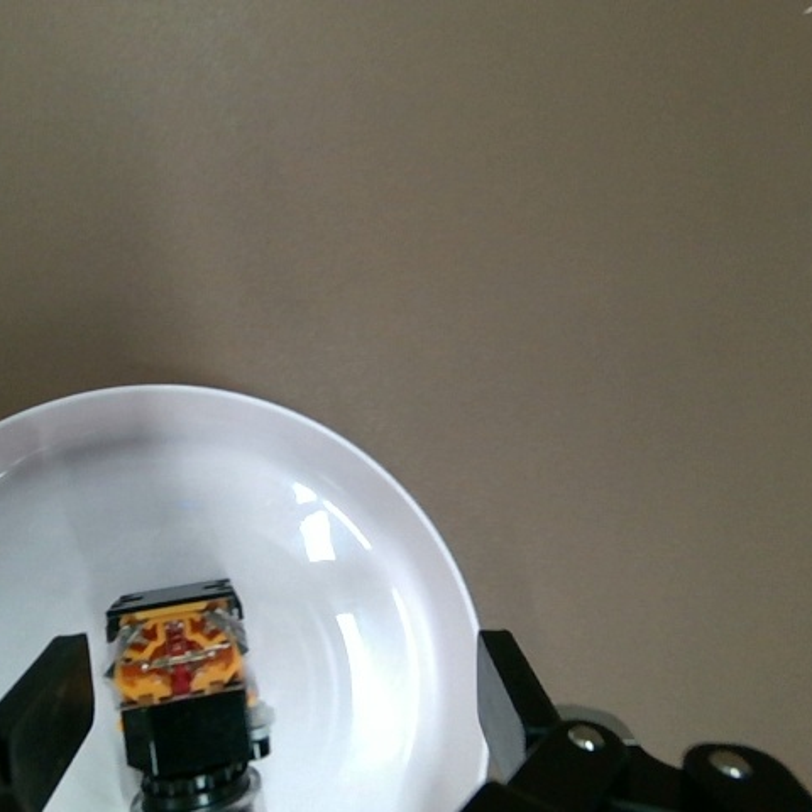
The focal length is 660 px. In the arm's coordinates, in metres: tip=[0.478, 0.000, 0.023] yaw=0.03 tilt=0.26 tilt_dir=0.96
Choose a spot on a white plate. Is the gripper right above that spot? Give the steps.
White plate: pixel (95, 498)
Spot straight below the gripper: (275, 623)
Gap right in the image ≈ -0.050 m
Gap up in the image ≈ 0.037 m
Image right, in the arm's axes = (cos(yaw), sin(yaw)) = (cos(0.03), sin(0.03)) = (1.000, 0.030)
Image up, in the arm's axes = (-sin(yaw), cos(yaw)) = (-0.030, 1.000)
Move = gap right × image right + gap up × image up = -0.050 × (1.000, 0.030) + 0.037 × (-0.030, 1.000) = (-0.051, 0.035) m
Target = tip + move = (0.478, 0.000) + (-0.051, 0.035) = (0.427, 0.035) m
Length of the move = √((-0.051)² + 0.035²) = 0.062 m
Lined up (within 0.02 m)? 0.062 ≥ 0.02, so no
